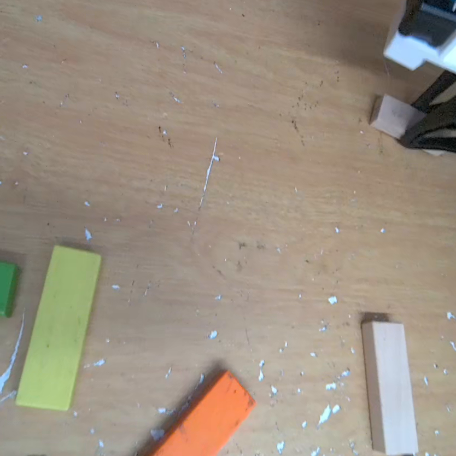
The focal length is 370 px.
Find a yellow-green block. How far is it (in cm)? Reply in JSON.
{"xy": [44, 390], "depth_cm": 20.9}
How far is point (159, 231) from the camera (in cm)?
26.4
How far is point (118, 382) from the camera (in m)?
0.234
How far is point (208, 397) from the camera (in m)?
0.235
